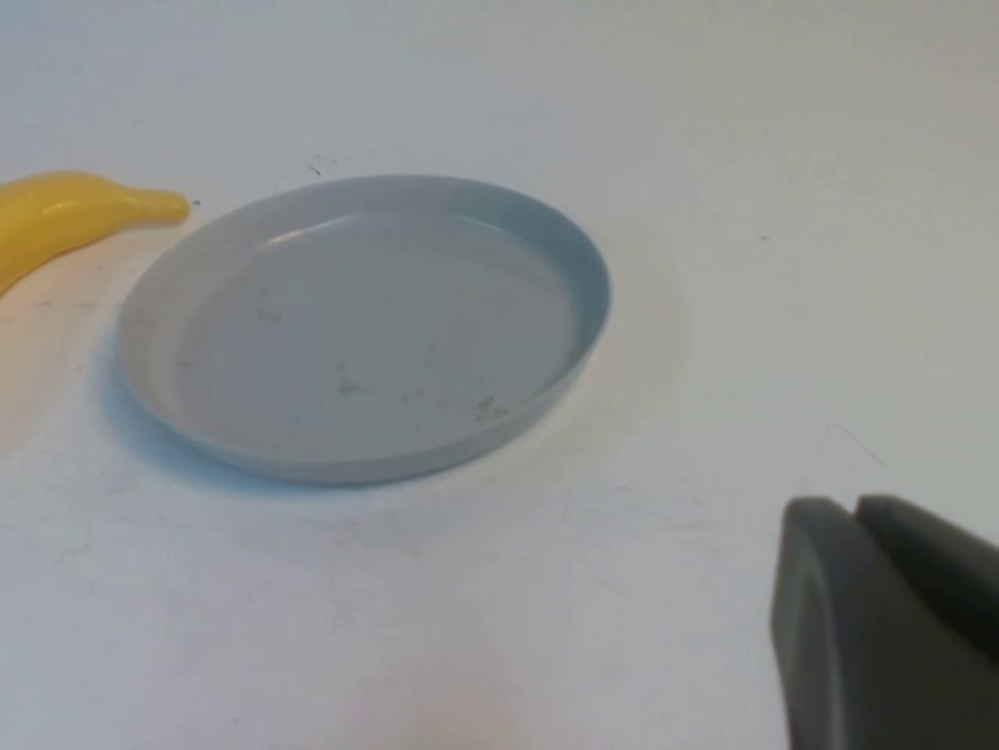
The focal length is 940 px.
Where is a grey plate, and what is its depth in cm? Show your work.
Location: (369, 328)
Edges: (120, 329), (601, 329)
Apparent size = 601 − 120 = 481 px
Physical size ≈ 17.9 cm
Depth = focal length × physical size / apparent size = 940 × 17.9 / 481 = 35.0 cm
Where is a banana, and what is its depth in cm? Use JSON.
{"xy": [53, 211], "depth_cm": 39.9}
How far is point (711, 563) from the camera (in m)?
0.281
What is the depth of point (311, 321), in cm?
36.9
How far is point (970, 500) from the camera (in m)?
0.297
